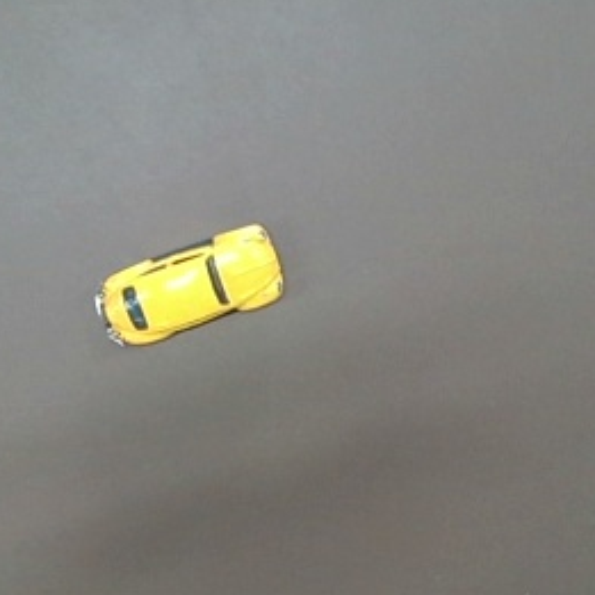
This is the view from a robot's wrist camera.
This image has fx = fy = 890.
Input: Determine the physical width of the yellow beetle car. I need it in inches. No need to be exact. Leave out the unit.
Output: 2
Input: How far away does the yellow beetle car sit from the point where this was shot, in inches? No need to be exact. Leave out the unit.
Output: 20
Input: How long is the yellow beetle car from one end to the other, in inches? No need to be exact. Leave out the unit.
Output: 4
